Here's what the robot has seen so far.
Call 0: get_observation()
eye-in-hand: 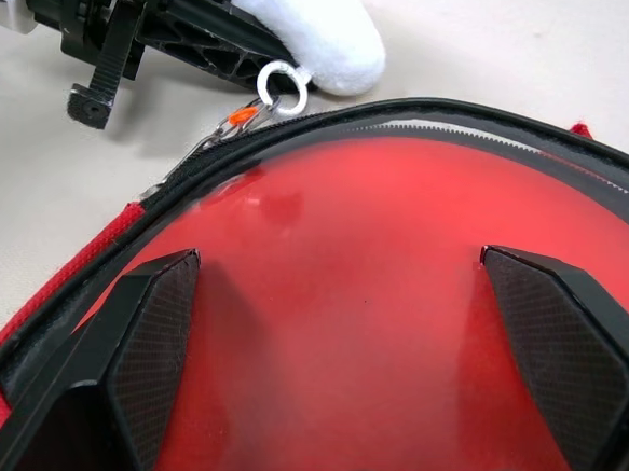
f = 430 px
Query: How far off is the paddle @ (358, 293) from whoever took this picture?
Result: 10.2 cm.
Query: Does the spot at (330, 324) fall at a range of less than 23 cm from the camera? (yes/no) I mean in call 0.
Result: Yes.
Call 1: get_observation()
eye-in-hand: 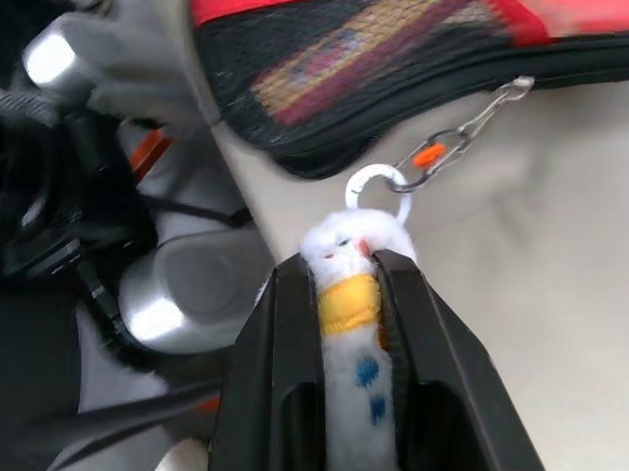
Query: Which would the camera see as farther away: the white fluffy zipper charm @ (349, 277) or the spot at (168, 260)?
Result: The spot at (168, 260).
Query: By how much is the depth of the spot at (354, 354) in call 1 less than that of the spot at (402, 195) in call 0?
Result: 4.5 cm.
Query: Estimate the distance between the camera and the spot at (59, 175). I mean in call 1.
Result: 27.9 cm.
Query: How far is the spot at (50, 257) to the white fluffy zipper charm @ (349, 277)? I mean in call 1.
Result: 28.0 cm.
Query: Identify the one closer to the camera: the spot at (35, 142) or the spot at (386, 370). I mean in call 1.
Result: The spot at (386, 370).
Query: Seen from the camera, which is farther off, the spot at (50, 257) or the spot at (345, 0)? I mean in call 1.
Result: The spot at (50, 257).
